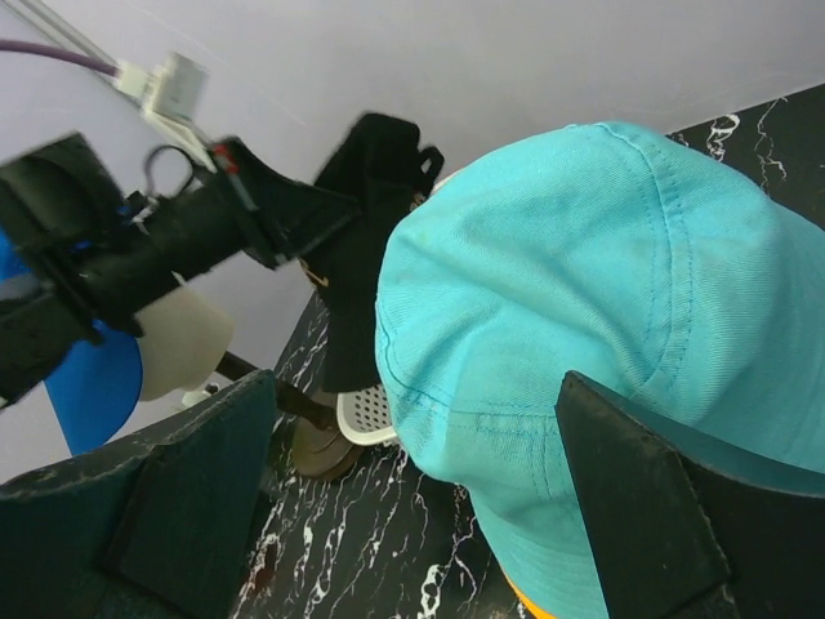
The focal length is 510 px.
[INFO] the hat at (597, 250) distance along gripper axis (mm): 45
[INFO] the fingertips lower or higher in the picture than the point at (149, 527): higher
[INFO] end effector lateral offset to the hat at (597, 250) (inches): right: 2.5
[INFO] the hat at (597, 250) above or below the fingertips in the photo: above
